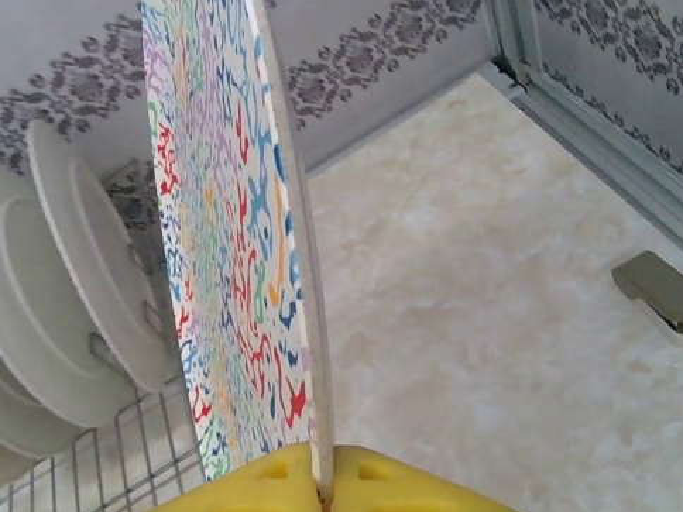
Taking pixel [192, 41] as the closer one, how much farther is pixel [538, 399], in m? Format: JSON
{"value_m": 0.241}

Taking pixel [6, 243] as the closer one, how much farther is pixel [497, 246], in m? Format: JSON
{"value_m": 0.075}

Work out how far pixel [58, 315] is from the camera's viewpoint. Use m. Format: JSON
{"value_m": 0.438}

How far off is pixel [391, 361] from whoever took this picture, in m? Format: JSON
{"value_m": 0.457}

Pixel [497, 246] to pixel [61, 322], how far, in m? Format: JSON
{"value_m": 0.368}

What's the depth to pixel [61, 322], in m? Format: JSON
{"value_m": 0.438}

